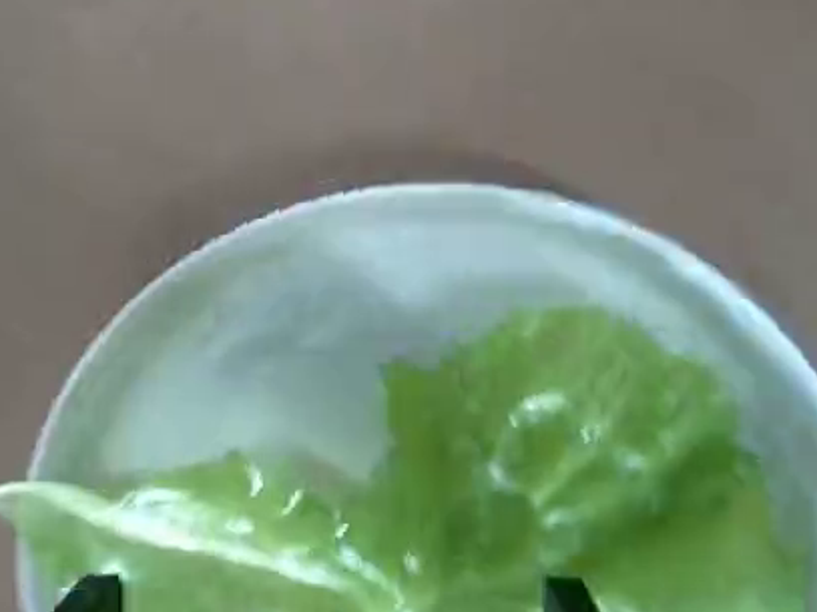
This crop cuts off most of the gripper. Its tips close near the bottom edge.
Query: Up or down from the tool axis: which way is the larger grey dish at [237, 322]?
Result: up
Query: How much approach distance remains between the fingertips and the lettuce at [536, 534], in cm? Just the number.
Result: 1.4
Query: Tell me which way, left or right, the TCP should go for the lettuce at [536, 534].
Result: right
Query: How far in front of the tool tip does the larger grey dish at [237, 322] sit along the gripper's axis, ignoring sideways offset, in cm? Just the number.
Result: 2.1
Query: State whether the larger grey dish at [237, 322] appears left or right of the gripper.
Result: left
